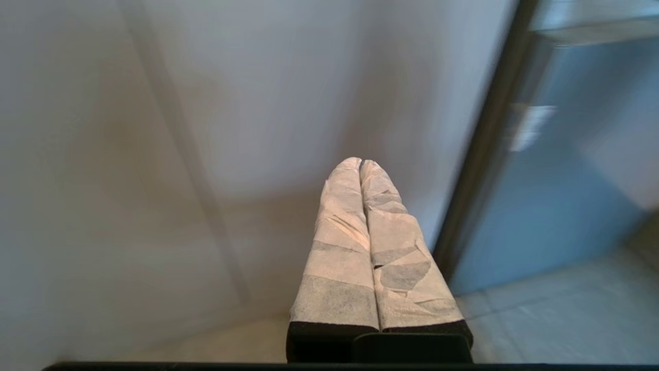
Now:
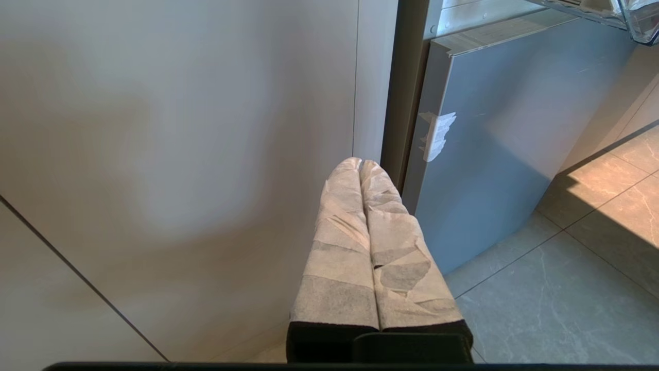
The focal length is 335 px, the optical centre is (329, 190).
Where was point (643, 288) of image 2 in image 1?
out of view
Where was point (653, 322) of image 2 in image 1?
out of view
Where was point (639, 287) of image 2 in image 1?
out of view
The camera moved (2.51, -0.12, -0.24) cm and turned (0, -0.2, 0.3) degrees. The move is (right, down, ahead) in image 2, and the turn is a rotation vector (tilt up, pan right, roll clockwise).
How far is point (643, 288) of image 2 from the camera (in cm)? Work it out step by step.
In image 1: out of view, so can't triangulate
Estimated depth ≈ 103.5 cm
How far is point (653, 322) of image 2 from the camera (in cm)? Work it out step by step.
In image 1: out of view, so can't triangulate
Estimated depth ≈ 96.4 cm
